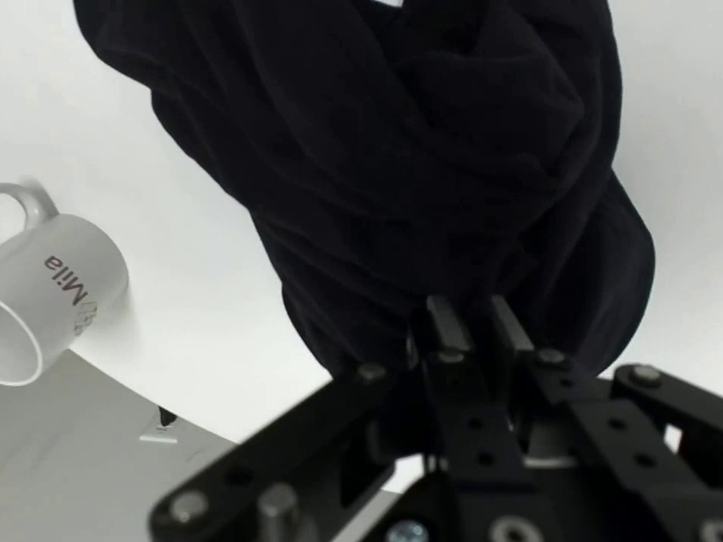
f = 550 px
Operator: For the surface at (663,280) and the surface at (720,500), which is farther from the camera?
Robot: the surface at (663,280)
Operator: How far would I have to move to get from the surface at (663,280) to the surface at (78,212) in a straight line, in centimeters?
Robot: 38.9 cm
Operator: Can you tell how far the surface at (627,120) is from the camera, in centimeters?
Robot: 27.8 cm
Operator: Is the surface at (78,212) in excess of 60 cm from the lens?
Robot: no
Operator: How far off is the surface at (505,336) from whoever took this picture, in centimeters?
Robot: 14.4 cm
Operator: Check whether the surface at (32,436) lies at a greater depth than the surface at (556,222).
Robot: yes
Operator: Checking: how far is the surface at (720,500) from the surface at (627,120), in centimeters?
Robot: 24.3 cm
